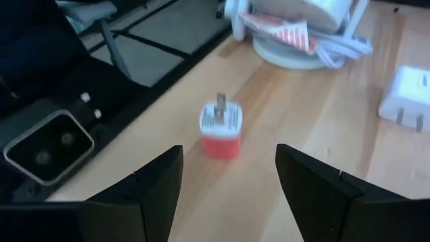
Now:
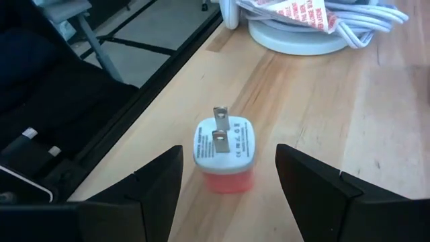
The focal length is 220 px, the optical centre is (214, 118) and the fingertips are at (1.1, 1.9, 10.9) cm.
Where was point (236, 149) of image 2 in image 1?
[229, 123]
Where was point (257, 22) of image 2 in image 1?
[260, 38]
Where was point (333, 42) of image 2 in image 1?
[315, 61]
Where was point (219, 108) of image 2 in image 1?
[221, 94]
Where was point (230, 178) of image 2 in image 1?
[222, 144]
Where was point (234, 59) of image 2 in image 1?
[237, 65]
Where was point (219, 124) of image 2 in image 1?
[219, 105]
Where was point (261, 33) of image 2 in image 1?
[262, 47]
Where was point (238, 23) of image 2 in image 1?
[244, 36]
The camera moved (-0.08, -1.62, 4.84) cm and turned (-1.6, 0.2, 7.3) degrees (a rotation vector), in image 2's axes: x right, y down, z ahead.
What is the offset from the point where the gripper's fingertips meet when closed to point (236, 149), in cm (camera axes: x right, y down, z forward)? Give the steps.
In image 1: (229, 123)
Lens distortion: small
With the camera's turn undone = (229, 123) rotated by (1.6, -0.2, -7.3) degrees = (228, 115)
Parallax in y = 115 − 149 = -34 px
Pixels from centre = 115 − 118 = -3 px
Depth = (focal length × move down − pixels from centre × move ahead) ÷ parallax = (220 × (-1.62) − (-3) × 4.84) ÷ (-34) = (-356.4 − (-14.52)) ÷ (-34) = -341.88 ÷ (-34) = 10.1 cm
Right of the camera = (x − centre x) × depth ÷ focal length = (236 − 214) × 10.1 ÷ 220 = 1.0 cm
Down from the camera = (y − centre y) × depth ÷ focal length = (149 − 118) × 10.1 ÷ 220 = 1.4 cm
From the fingertips = (right, down, depth) − fingertips = (1.0, 1.4, 10.1) − (1.1, 1.9, 10.9) = (-0.1, -0.5, -0.8) cm
Is that point where the fingertips would close? yes
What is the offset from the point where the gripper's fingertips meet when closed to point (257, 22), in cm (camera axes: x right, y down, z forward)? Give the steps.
In image 1: (260, 38)
Lens distortion: small
With the camera's turn undone = (260, 38) rotated by (1.6, -0.2, -7.3) degrees = (249, 26)
Parallax in x = 249 − 257 = -8 px, too small to triangulate
Depth ≈ 20.4 cm
Right of the camera = (x − centre x) × depth ÷ focal length = (257 − 214) × 20.4 ÷ 220 = 4.0 cm
Down from the camera = (y − centre y) × depth ÷ focal length = (22 − 118) × 20.4 ÷ 220 = -8.9 cm
From the fingertips = (right, down, depth) − fingertips = (4.0, -8.9, 20.4) − (1.1, 1.9, 10.9) = (2.9, -10.8, 9.5) cm
Is that point where the fingertips would close? no
